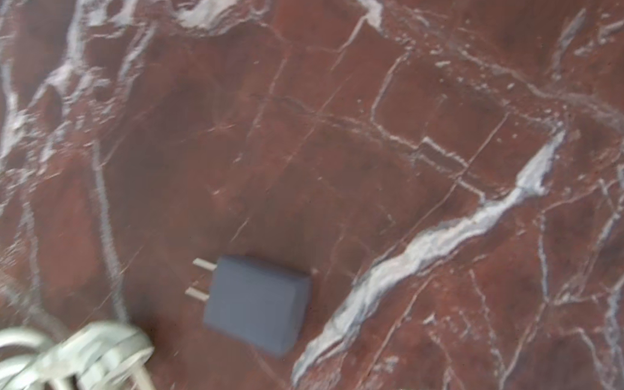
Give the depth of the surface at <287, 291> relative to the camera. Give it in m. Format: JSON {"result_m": 0.154}
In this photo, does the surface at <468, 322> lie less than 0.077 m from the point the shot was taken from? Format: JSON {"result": false}
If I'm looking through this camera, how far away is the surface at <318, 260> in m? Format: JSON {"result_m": 0.181}
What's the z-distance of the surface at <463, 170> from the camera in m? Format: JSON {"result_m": 0.176}
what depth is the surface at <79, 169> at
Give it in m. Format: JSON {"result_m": 0.213}
